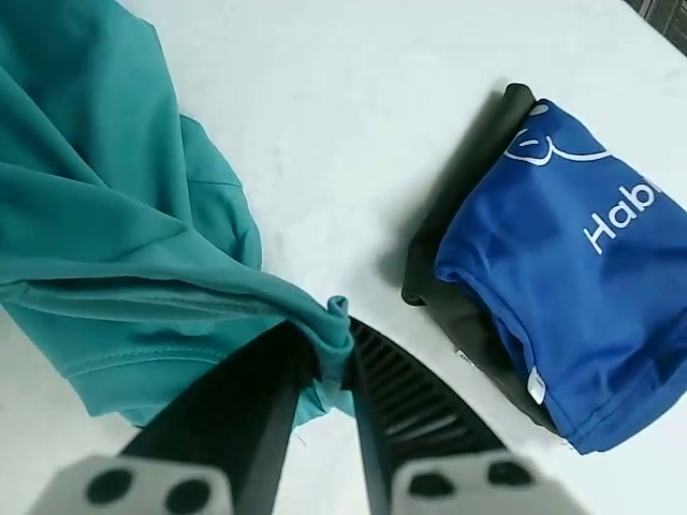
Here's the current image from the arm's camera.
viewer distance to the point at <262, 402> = 0.10 metres
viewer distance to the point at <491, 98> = 0.30 metres
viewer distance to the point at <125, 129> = 0.20 metres
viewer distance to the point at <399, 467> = 0.08 metres
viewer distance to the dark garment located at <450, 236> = 0.24 metres
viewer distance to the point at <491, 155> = 0.28 metres
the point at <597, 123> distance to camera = 0.32 metres
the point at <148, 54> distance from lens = 0.21 metres
